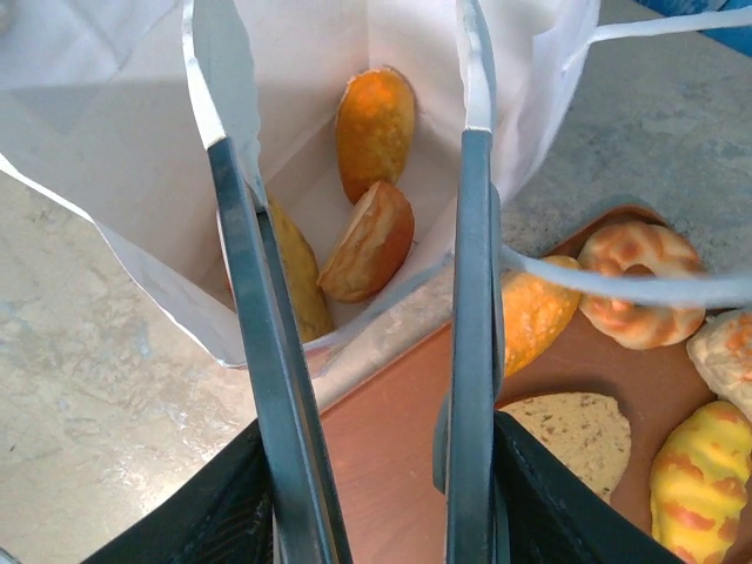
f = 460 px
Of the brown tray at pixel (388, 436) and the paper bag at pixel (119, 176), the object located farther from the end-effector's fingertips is the brown tray.
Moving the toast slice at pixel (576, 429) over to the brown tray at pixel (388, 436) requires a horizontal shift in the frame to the left.
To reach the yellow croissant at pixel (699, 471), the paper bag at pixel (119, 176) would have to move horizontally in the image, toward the right.
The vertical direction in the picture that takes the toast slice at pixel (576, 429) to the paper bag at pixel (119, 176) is up.
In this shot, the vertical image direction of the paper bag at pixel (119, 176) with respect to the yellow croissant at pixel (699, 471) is up.
